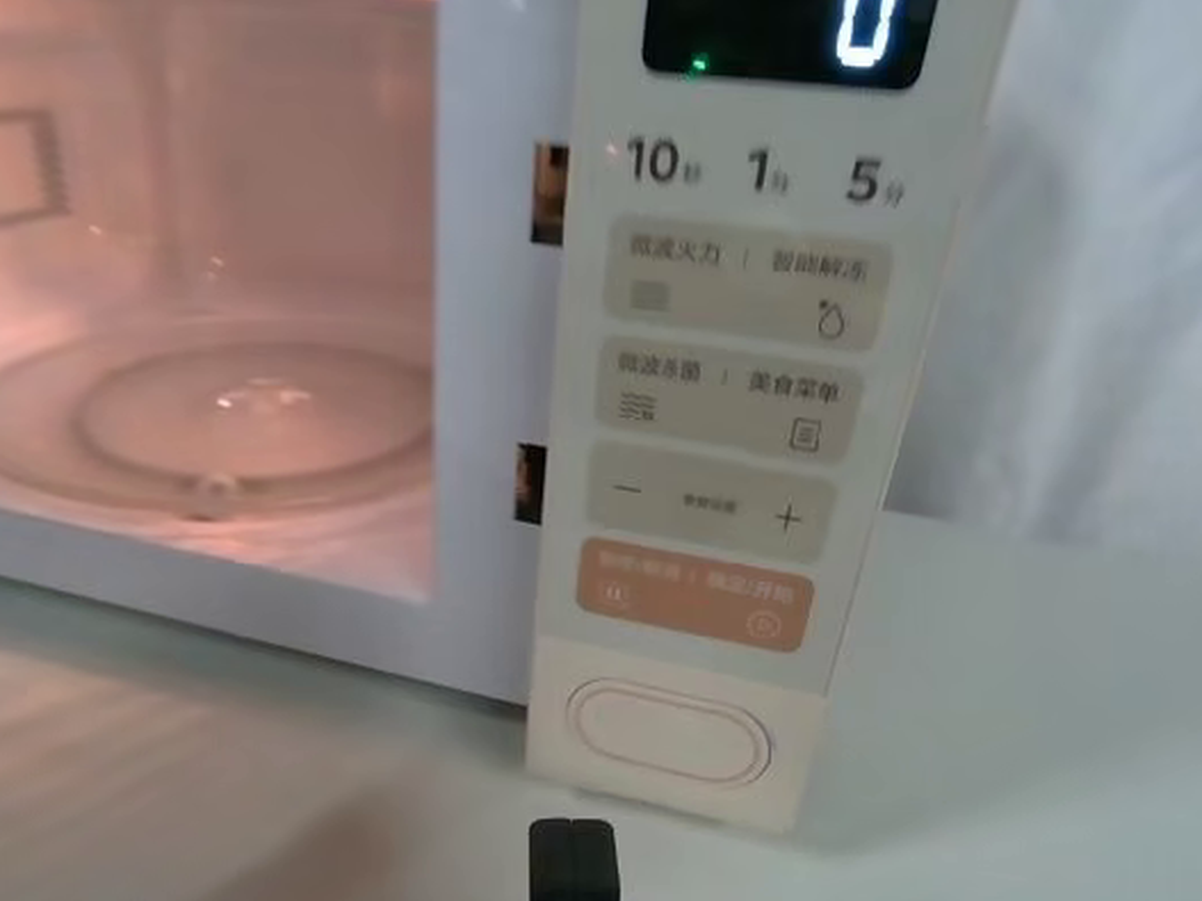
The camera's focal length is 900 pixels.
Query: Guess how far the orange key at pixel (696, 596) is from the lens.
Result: ~231 millimeters
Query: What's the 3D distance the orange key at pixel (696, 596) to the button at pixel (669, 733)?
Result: ~47 millimeters
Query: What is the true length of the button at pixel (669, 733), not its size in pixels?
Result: ~58 millimeters
